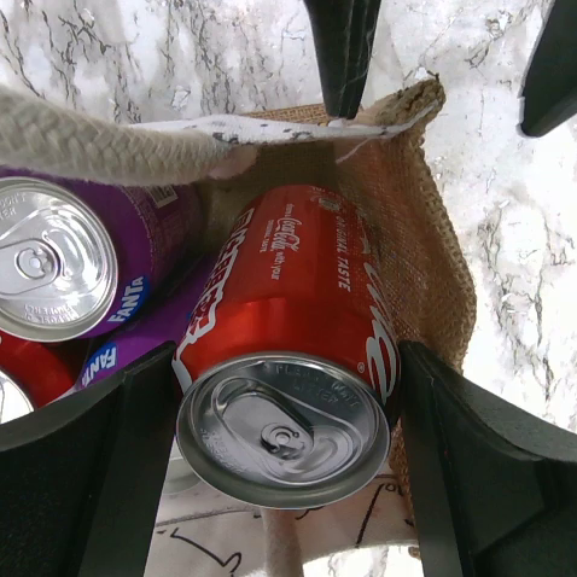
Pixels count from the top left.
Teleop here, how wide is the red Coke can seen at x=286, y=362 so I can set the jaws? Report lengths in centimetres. 5.5 cm
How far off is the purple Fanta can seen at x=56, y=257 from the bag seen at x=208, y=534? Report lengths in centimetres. 10.5 cm
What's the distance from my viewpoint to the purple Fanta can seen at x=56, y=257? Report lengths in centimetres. 14.8 cm
